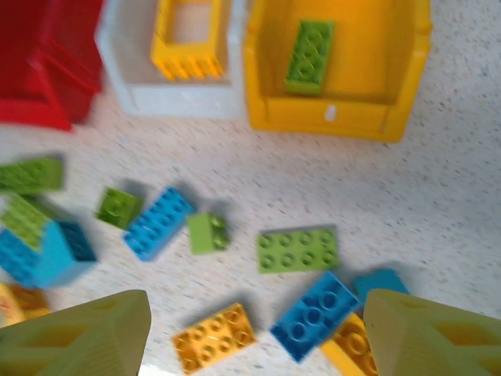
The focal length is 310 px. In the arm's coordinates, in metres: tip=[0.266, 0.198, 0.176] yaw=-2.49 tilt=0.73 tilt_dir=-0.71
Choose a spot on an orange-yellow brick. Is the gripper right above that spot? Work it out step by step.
Orange-yellow brick: at (214, 337)
Going straight down, the gripper lands at: (293, 283)
Offset right in the picture ≈ -0.063 m
Offset up in the picture ≈ -0.039 m
Picture right, in the arm's axes = (cos(yaw), sin(yaw)) = (cos(-2.49), sin(-2.49)) = (-0.795, -0.606)
Picture up, in the arm's axes = (-sin(yaw), cos(yaw)) = (0.606, -0.795)
Move = offset right × picture right + offset up × picture up = -0.063 × (-0.795, -0.606) + (-0.039) × (0.606, -0.795) = (0.026, 0.069) m
New position = tip + move = (0.266, 0.198) + (0.026, 0.069) = (0.292, 0.267) m
Length of the move = √(0.026² + 0.069²) = 0.074 m
Lined up (within 0.02 m)? 0.074 ≥ 0.02, so no
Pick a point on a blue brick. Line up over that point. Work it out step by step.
Blue brick: at (313, 313)
Going straight down, the gripper lands at: (293, 283)
Offset right in the picture ≈ 0.014 m
Offset up in the picture ≈ -0.021 m
Picture right, in the arm's axes = (cos(yaw), sin(yaw)) = (cos(-2.49), sin(-2.49)) = (-0.795, -0.606)
Picture up, in the arm's axes = (-sin(yaw), cos(yaw)) = (0.606, -0.795)
Move = offset right × picture right + offset up × picture up = 0.014 × (-0.795, -0.606) + (-0.021) × (0.606, -0.795) = (-0.024, 0.008) m
New position = tip + move = (0.266, 0.198) + (-0.024, 0.008) = (0.242, 0.206) m
Length of the move = √((-0.024)² + 0.008²) = 0.025 m
Lined up to begin with (within 0.02 m)? 0.025 ≥ 0.02, so no
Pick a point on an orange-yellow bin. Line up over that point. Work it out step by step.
Orange-yellow bin: at (282, 117)
Going straight down, the gripper lands at: (293, 283)
Offset right in the picture ≈ -0.002 m
Offset up in the picture ≈ 0.128 m
Picture right, in the arm's axes = (cos(yaw), sin(yaw)) = (cos(-2.49), sin(-2.49)) = (-0.795, -0.606)
Picture up, in the arm's axes = (-sin(yaw), cos(yaw)) = (0.606, -0.795)
Move = offset right × picture right + offset up × picture up = -0.002 × (-0.795, -0.606) + 0.128 × (0.606, -0.795) = (0.079, -0.101) m
New position = tip + move = (0.266, 0.198) + (0.079, -0.101) = (0.345, 0.097) m
Length of the move = √(0.079² + (-0.101)²) = 0.128 m
Lined up to begin with (within 0.02 m)? 0.128 ≥ 0.02, so no
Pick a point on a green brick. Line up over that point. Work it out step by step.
Green brick: at (309, 53)
Going straight down, the gripper lands at: (293, 283)
Offset right in the picture ≈ 0.025 m
Offset up in the picture ≈ 0.194 m
Picture right, in the arm's axes = (cos(yaw), sin(yaw)) = (cos(-2.49), sin(-2.49)) = (-0.795, -0.606)
Picture up, in the arm's axes = (-sin(yaw), cos(yaw)) = (0.606, -0.795)
Move = offset right × picture right + offset up × picture up = 0.025 × (-0.795, -0.606) + 0.194 × (0.606, -0.795) = (0.098, -0.169) m
New position = tip + move = (0.266, 0.198) + (0.098, -0.169) = (0.364, 0.029) m
Length of the move = √(0.098² + (-0.169)²) = 0.195 m
Lined up to begin with (within 0.02 m)? 0.195 ≥ 0.02, so no
